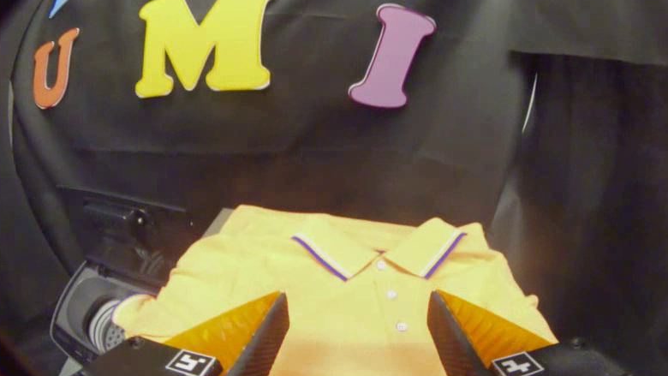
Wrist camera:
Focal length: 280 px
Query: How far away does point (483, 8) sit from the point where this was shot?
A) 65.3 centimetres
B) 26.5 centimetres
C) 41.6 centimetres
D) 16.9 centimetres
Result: C)
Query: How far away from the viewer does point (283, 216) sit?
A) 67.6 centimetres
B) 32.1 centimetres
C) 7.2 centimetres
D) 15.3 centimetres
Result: B)
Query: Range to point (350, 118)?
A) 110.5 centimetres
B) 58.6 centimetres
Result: B)
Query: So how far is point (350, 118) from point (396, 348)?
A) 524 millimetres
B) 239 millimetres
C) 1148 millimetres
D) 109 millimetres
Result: A)
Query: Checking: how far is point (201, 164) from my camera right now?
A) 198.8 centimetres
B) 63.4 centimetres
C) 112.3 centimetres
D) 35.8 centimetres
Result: B)
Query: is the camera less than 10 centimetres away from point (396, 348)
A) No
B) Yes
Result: A)
